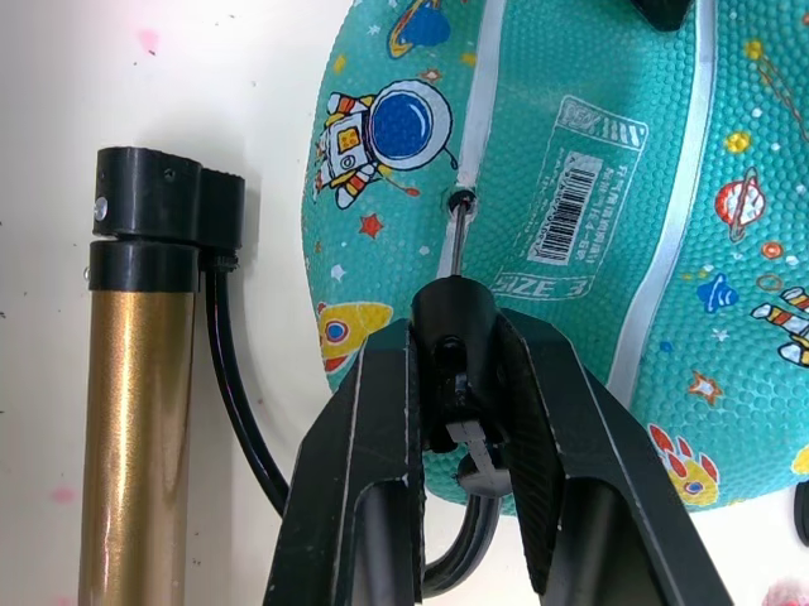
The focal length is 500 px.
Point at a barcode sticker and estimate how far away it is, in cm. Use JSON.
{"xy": [551, 249], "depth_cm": 12.3}
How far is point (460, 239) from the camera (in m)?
0.113
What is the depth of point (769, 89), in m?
0.115
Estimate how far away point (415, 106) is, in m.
0.113
